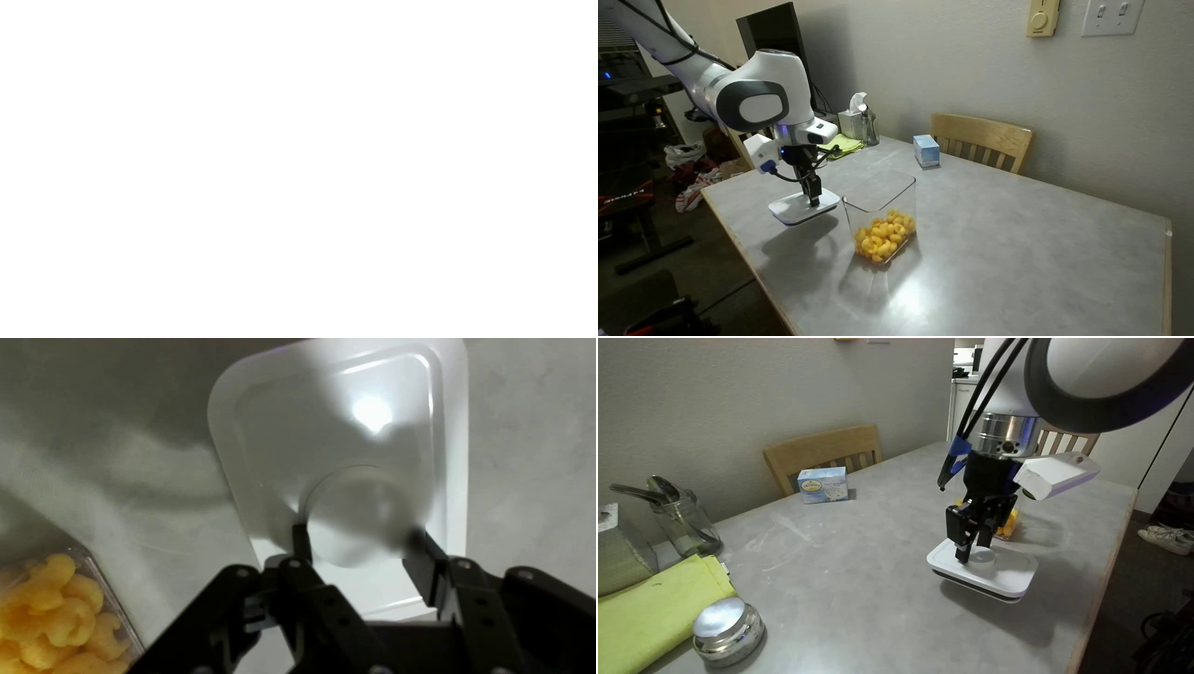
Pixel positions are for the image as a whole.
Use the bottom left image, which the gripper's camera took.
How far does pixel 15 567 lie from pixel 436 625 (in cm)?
27.2

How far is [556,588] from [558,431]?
0.192 metres

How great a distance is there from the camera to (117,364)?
0.200 metres

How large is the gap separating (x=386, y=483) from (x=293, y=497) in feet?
0.138

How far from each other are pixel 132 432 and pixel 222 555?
101mm

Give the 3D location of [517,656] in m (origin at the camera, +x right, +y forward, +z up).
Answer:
(0.047, 0.073, -0.032)

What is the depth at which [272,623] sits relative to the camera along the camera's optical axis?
12.0 centimetres

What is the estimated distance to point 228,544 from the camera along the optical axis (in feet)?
0.812

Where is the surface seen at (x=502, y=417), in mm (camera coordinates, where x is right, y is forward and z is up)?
(142, 239, 63)

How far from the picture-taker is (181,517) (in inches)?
9.31

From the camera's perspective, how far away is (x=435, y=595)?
0.136 meters

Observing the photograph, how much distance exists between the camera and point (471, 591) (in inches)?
3.97

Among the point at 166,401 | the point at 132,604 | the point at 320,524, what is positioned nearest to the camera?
the point at 320,524

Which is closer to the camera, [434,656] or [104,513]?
[434,656]

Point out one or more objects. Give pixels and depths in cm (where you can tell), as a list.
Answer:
- round knob (363, 513): 14.9 cm
- white lid (339, 443)
- container (113, 599): 25.0 cm

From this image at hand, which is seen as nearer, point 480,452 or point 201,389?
point 201,389

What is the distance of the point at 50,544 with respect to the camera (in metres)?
0.233

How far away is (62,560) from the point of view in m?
0.220
